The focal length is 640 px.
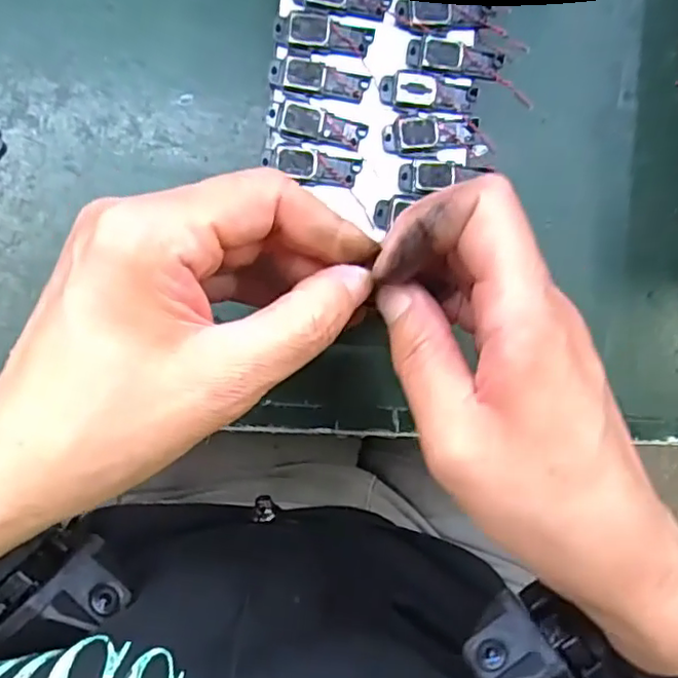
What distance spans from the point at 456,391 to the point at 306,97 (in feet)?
0.452

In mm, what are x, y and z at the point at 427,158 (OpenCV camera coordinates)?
(36, -73, 262)

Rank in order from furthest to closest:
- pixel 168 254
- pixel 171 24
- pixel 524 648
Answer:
pixel 171 24, pixel 524 648, pixel 168 254

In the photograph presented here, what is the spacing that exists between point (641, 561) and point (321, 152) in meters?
0.183

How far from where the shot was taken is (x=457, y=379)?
19.7 cm

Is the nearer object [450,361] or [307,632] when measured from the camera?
[450,361]

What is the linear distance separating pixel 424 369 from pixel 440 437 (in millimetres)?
22

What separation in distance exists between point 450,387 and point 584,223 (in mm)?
161

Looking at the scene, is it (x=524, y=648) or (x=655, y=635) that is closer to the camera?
(x=655, y=635)

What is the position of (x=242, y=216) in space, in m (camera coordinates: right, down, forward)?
(-0.027, -0.034, 0.180)

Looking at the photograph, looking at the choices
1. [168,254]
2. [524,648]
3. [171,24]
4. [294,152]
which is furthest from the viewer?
[171,24]

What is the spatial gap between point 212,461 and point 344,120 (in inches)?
9.51

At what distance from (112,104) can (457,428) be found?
0.213 m

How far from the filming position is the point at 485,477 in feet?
0.609

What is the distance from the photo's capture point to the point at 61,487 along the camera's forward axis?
17.2cm

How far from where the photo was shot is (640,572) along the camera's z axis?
0.185 m

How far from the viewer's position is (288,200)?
188mm

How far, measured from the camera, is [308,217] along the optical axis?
19.3 cm

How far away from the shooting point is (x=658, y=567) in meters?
0.188

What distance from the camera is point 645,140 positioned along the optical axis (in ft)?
1.027

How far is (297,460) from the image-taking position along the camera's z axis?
1.411 ft

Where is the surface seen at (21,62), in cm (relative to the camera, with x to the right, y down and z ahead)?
(-13.9, -12.1, 28.2)
